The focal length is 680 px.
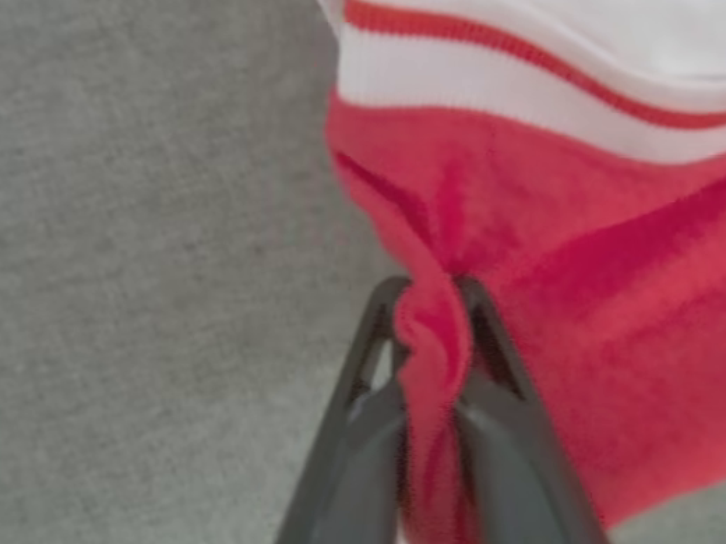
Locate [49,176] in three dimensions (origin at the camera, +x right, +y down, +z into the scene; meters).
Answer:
(-0.053, -0.017, 0.122)

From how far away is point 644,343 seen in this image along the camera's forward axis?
129mm

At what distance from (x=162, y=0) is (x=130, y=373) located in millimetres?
66

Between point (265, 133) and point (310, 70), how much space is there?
0.044 ft

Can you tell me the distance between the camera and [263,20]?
0.117 m

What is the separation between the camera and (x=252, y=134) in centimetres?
12.2

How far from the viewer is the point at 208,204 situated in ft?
0.408

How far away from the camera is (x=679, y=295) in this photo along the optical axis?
125 millimetres

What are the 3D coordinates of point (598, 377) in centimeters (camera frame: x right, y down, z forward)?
(4.6, 2.0, 12.9)

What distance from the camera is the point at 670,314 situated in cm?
12.8

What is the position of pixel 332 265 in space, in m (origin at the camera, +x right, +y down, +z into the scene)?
(-0.005, -0.001, 0.129)

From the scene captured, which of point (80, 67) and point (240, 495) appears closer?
point (80, 67)

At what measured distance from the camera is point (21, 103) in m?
0.119

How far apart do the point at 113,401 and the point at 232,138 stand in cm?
5.4

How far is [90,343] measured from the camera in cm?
12.9

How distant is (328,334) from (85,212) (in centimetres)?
4.8

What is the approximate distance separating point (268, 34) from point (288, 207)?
30 mm

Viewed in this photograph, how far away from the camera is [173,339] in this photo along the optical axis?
0.428 ft

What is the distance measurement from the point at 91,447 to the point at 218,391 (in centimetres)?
2.6
